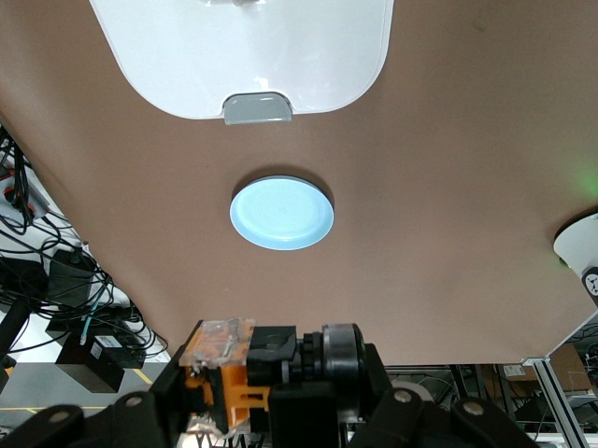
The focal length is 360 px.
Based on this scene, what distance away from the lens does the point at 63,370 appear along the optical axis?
1002 millimetres

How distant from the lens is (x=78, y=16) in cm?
43.1

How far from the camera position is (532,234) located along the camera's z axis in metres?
0.704

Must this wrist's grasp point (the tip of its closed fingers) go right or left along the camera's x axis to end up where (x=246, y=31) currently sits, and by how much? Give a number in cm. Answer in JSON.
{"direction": "left", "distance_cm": 3.4}

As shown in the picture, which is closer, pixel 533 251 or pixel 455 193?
pixel 455 193

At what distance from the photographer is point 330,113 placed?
1.712 ft

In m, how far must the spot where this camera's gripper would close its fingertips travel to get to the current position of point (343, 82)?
0.253

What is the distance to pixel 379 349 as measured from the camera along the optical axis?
43.83 inches

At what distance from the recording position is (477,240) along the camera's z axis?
720mm

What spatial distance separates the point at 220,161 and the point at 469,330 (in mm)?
838

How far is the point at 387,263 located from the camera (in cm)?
78.5

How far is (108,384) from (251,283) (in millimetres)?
619

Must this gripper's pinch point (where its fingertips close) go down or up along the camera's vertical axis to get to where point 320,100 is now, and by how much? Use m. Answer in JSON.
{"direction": "up", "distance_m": 0.177}

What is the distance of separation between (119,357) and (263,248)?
0.702m

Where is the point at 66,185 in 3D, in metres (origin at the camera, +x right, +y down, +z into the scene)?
(-0.415, -0.071, 0.635)

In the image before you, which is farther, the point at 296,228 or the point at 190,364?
the point at 296,228

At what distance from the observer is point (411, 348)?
110.8cm

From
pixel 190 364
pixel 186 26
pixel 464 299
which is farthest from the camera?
pixel 464 299

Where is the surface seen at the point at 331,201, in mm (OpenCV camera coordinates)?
(54, -44, 650)

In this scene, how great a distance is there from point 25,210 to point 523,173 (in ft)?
2.826

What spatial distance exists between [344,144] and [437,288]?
47.7cm

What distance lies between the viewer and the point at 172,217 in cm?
69.4

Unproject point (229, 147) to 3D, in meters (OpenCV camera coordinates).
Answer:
(-0.113, -0.122, 0.570)

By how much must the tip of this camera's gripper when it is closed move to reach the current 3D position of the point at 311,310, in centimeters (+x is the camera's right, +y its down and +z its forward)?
(3.8, 16.2, 78.0)

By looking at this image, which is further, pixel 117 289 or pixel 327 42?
pixel 117 289

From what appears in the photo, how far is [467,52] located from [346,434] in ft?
1.569

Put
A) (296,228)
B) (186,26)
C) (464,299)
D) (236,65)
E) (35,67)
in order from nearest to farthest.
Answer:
(186,26) → (236,65) → (35,67) → (296,228) → (464,299)
